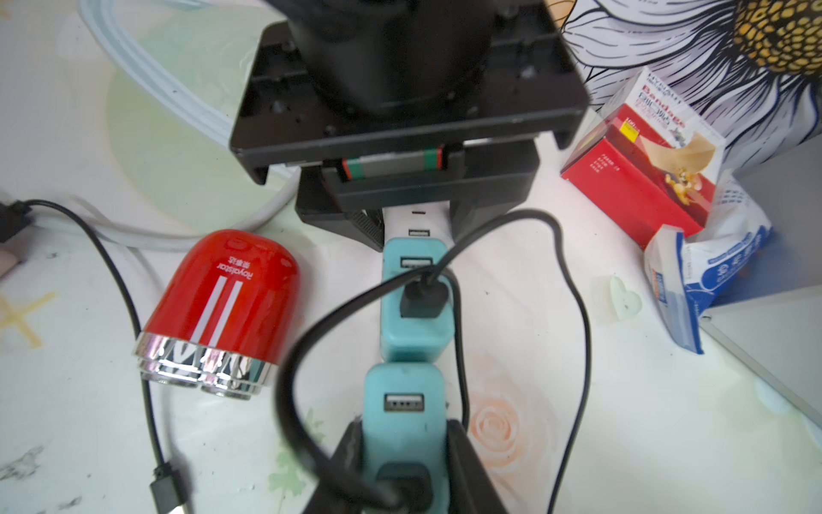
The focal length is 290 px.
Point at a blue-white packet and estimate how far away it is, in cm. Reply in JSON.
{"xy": [692, 268], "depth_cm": 21.0}
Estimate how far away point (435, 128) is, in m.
0.077
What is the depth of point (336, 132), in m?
0.080
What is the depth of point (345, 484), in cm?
6.1
